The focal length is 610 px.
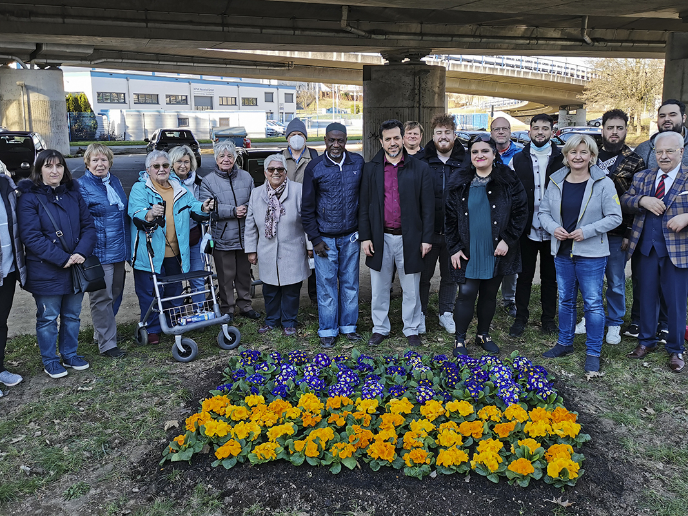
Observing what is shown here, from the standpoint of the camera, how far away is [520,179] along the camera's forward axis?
597cm

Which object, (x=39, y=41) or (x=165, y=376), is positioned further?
(x=39, y=41)

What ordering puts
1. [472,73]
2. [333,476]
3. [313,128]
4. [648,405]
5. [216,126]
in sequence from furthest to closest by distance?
1. [313,128]
2. [216,126]
3. [472,73]
4. [648,405]
5. [333,476]

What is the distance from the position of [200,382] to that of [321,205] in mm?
2001

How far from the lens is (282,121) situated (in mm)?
71290

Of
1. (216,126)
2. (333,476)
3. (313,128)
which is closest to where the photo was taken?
(333,476)

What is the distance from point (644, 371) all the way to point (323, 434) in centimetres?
310

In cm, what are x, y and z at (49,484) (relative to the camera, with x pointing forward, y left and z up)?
(374, 184, -141)

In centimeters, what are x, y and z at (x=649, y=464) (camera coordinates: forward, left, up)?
(391, -194, -131)

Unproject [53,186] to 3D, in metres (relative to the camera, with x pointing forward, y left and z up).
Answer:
(5.09, 2.46, 0.61)

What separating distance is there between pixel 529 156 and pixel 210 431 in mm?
4059

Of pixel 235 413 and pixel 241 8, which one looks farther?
pixel 241 8

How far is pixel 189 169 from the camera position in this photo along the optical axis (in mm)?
6184

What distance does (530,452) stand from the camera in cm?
374

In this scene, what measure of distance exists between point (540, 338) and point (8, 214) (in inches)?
198

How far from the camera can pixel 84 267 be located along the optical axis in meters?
5.16

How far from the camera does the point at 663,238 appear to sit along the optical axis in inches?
209

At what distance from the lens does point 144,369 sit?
5.40m

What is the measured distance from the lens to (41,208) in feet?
16.5

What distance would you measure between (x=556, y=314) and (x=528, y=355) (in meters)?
1.35

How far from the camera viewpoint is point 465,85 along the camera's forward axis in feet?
137

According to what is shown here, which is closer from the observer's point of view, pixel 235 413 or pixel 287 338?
pixel 235 413

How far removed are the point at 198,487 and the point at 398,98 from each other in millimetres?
15714
